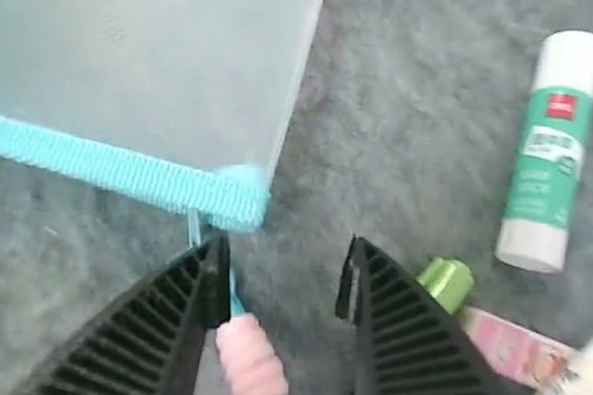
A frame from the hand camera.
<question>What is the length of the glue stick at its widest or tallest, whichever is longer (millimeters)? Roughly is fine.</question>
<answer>83 millimetres.</answer>
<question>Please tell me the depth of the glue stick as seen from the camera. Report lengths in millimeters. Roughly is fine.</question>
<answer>184 millimetres.</answer>
